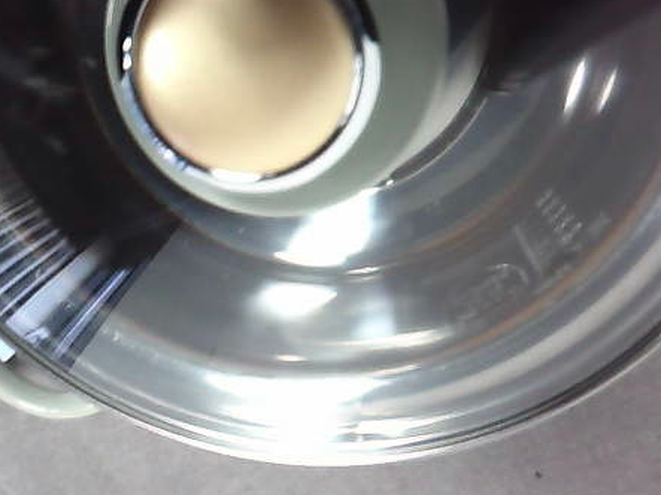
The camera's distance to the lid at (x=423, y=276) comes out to two hundred millimetres.
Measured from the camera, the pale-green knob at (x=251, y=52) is one hundred millimetres away.
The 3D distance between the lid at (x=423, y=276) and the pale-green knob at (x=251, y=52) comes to one hundred thirteen millimetres.
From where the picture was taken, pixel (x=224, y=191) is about one hundred twenty-two millimetres away.
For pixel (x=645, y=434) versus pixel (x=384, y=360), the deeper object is pixel (x=645, y=434).
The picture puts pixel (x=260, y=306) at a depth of two hundred three millimetres.
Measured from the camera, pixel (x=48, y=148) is one hundred ninety millimetres away.
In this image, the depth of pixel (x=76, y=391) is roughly one hundred ninety-three millimetres.
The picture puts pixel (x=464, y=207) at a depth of one hundred ninety-eight millimetres.
